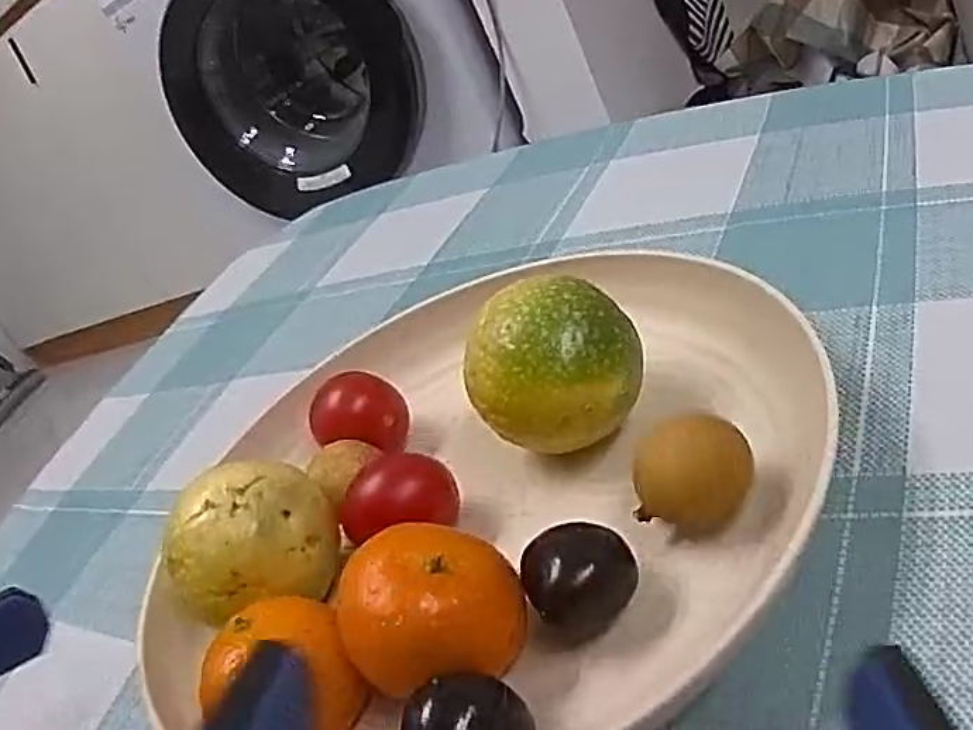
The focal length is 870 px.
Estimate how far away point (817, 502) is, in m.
0.16
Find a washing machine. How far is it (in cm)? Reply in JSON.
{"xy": [261, 42], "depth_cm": 133.2}
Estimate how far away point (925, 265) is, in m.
0.26
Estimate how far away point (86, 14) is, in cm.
132.6
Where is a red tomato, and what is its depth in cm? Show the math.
Pixel: (402, 488)
Opposite edges: (342, 505), (454, 482)
Size in the image = √((454 − 342)² + (505 − 482)²) = 114 px
Actual size ≈ 3.0 cm
Depth = focal length × actual size / size in the image = 870 × 3.0 / 114 = 22.9 cm
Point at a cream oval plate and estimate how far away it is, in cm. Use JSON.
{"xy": [732, 348], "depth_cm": 23.8}
